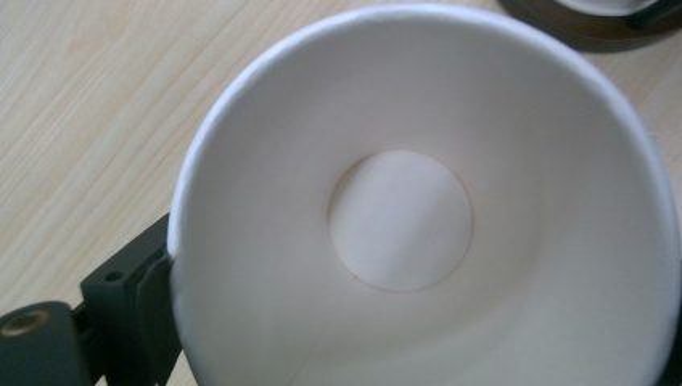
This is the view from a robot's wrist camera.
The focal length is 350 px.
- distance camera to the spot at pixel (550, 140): 7.1 cm
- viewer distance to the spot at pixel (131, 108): 16.4 cm
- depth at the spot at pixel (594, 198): 6.5 cm
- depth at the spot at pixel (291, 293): 9.6 cm
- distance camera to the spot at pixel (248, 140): 7.1 cm
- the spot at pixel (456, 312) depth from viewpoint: 9.9 cm
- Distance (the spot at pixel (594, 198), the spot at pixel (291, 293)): 7.4 cm
